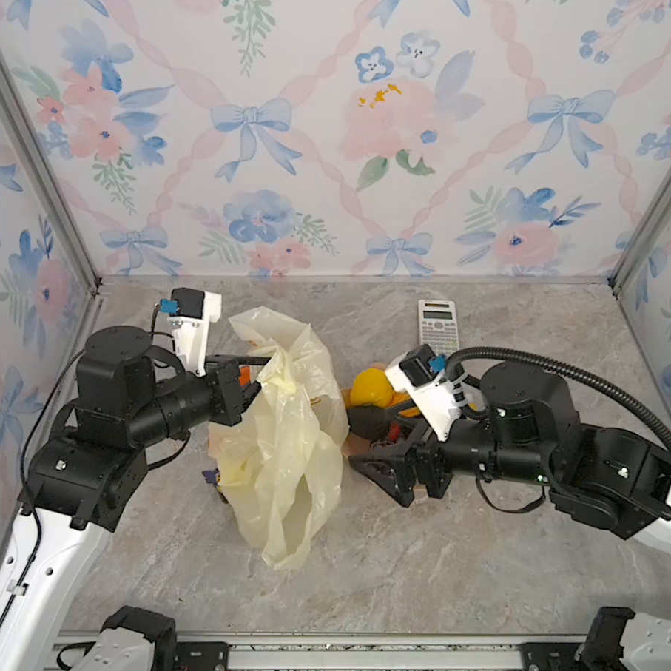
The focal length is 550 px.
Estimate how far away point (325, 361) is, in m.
0.669
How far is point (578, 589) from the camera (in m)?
0.832
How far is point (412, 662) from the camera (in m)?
0.771
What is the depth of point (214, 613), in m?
0.806
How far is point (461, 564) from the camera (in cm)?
85.6
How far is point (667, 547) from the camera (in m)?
0.463
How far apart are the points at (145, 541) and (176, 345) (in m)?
0.452
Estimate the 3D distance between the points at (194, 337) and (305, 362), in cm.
14.2
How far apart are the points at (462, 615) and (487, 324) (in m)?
0.586
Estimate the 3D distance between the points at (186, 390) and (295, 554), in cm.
23.6
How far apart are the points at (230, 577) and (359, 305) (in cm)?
61.2
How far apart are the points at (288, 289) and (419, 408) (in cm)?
72.3
